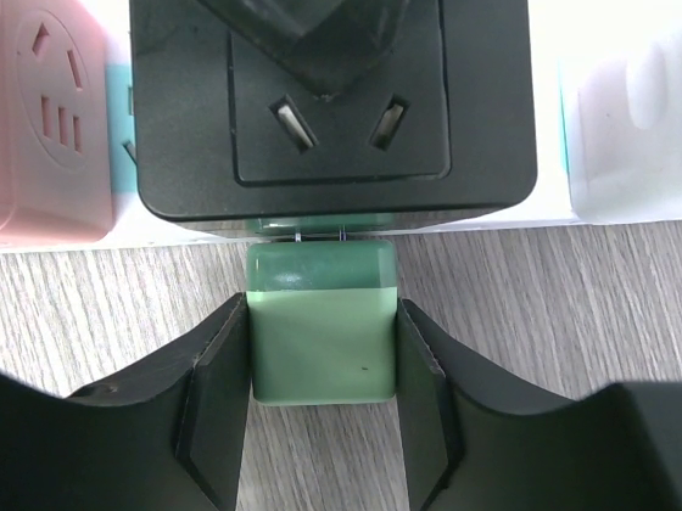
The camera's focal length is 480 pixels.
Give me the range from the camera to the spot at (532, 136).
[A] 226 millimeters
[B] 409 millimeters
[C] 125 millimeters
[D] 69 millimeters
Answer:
[D]
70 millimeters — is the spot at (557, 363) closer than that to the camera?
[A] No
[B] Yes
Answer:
[A]
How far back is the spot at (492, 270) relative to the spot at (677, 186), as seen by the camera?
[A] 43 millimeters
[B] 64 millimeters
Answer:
[B]
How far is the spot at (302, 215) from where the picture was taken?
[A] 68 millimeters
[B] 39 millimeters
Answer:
[A]
